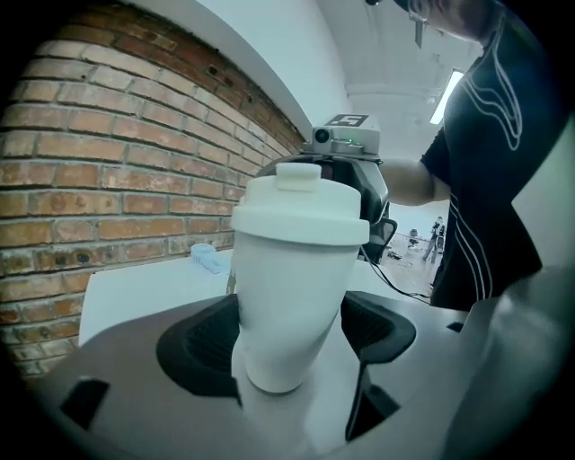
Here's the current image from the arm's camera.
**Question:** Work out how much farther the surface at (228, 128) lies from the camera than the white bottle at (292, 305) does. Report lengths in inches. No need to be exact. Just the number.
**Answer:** 13

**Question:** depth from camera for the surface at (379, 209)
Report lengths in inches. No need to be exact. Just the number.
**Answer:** 3

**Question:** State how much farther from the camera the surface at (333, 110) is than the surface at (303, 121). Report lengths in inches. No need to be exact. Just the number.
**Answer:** 12

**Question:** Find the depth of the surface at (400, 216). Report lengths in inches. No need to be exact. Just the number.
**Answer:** 132

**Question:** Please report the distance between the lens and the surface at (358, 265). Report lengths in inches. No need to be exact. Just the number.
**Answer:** 21

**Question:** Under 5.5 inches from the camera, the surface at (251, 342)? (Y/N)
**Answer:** Y

